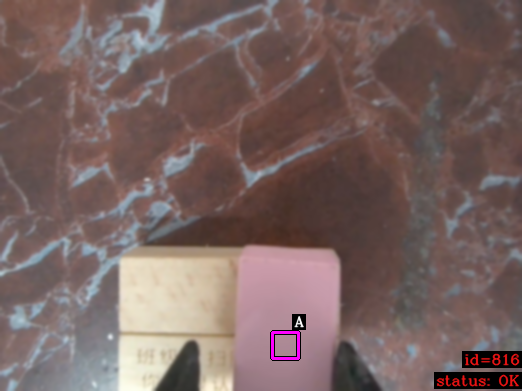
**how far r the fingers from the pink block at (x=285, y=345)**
9 millimetres

